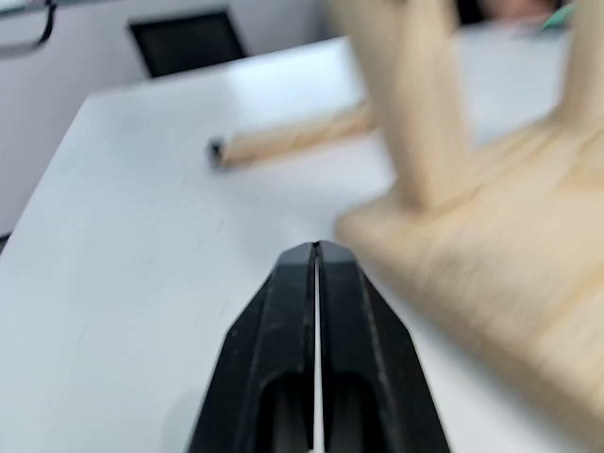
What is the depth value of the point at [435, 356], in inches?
4.3 inches
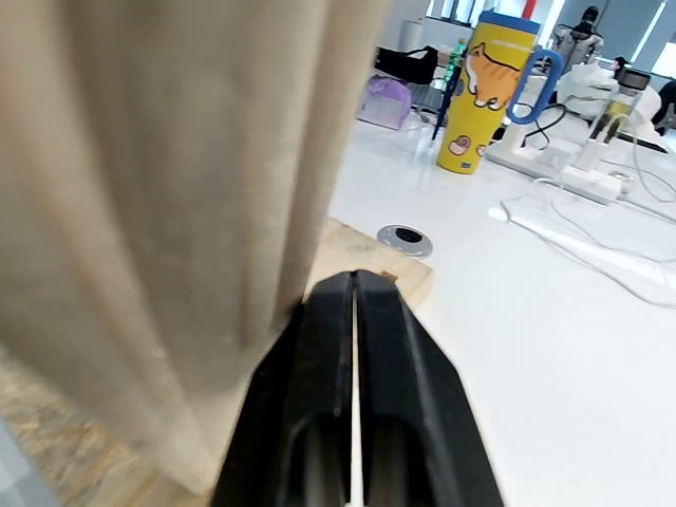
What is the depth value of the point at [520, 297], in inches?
11.8 inches
